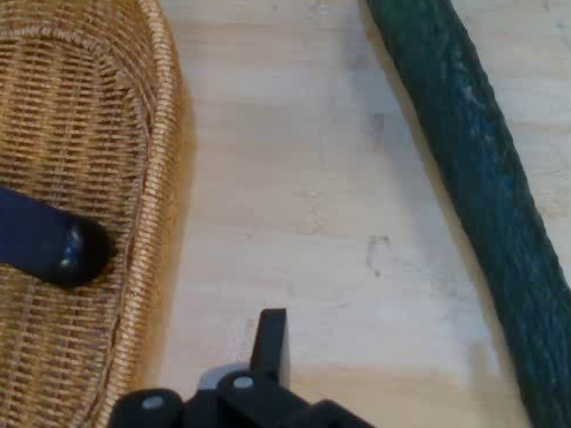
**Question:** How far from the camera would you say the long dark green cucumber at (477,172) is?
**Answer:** 12.8 inches.

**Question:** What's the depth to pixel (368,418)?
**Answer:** 13.9 inches.

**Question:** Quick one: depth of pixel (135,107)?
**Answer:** 15.9 inches.

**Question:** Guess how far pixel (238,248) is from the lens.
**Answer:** 15.3 inches.

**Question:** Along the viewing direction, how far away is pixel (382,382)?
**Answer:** 13.9 inches.

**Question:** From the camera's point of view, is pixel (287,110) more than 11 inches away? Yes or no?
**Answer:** Yes.

